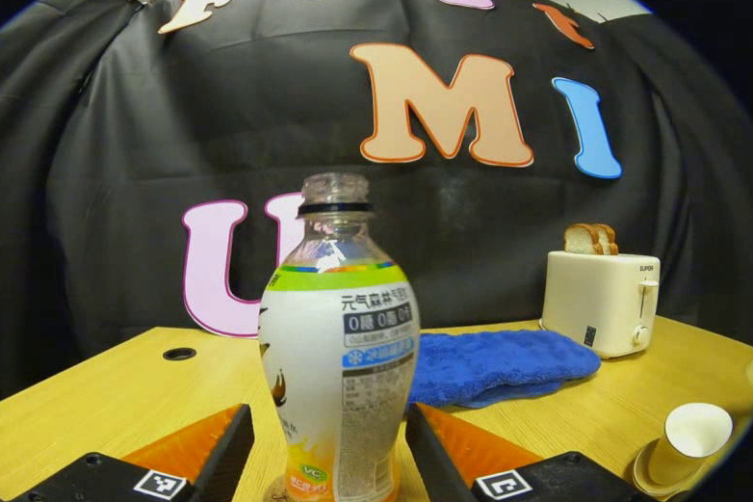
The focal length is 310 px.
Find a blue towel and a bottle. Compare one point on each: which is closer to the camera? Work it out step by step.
Blue towel: pixel (480, 369), depth ≈ 26.5 cm
Bottle: pixel (339, 308), depth ≈ 8.8 cm
Compare the depths: 8.8 < 26.5
Closer: bottle
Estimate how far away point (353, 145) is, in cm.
48.9
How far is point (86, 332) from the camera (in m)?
0.505
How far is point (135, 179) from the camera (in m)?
0.501
